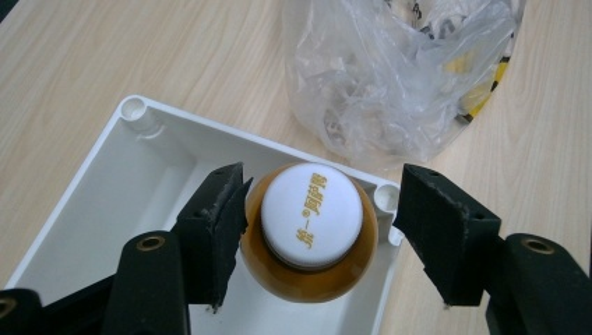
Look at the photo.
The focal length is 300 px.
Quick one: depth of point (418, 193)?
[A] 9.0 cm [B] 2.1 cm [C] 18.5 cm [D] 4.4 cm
[A] 9.0 cm
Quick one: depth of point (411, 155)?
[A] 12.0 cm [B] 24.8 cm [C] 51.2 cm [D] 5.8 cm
[B] 24.8 cm
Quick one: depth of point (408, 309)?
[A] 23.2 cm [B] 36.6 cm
[A] 23.2 cm
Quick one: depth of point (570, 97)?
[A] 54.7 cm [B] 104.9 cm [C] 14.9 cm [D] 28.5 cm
[D] 28.5 cm
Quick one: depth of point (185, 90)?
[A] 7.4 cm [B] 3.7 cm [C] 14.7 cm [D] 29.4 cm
[D] 29.4 cm
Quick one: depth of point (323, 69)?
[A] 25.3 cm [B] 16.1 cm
[A] 25.3 cm
